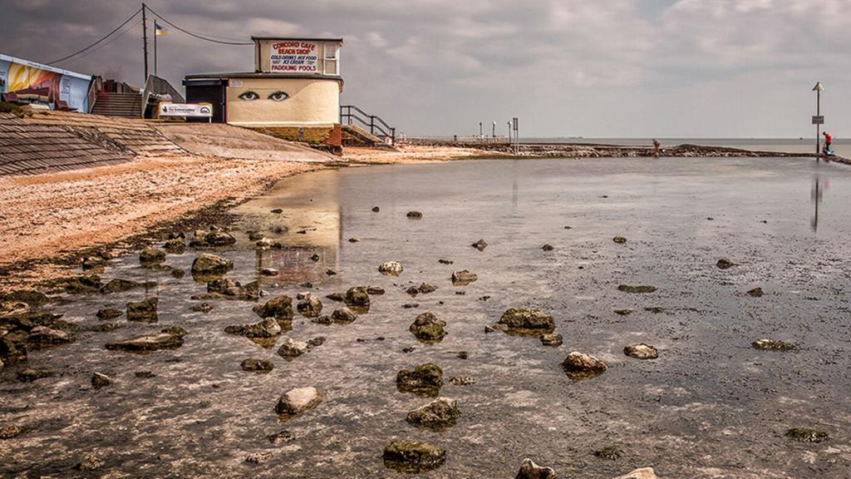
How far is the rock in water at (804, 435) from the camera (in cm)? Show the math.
Edges: (784, 433), (829, 436)
Real size ≈ 26.0 cm
Apparent size = sqrt((829 - 784)^2 + (436 - 433)^2) = 45 px
Focal length ≈ 760 px
Distance from the camera = focal length * real size / apparent size = 760 * 26.0 / 45 = 439.1 cm
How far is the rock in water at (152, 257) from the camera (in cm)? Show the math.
Edges: (138, 256), (166, 256)
Real size ≈ 36.3 cm
Apparent size = 166 - 138 = 28 px
Distance from the camera = focal length * real size / apparent size = 760 * 36.3 / 28 = 985.3 cm
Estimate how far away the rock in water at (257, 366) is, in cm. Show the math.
Edges: (239, 364), (274, 366)
Real size ≈ 26.1 cm
Apparent size = sqrt((274 - 239)^2 + (366 - 364)^2) = 35 px
Distance from the camera = focal length * real size / apparent size = 760 * 26.1 / 35 = 566.7 cm
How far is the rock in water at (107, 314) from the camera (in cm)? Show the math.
Edges: (95, 315), (122, 311)
Real size ≈ 25.9 cm
Apparent size = sqrt((122 - 95)^2 + (315 - 311)^2) = 27 px
Distance from the camera = focal length * real size / apparent size = 760 * 25.9 / 27 = 729.0 cm
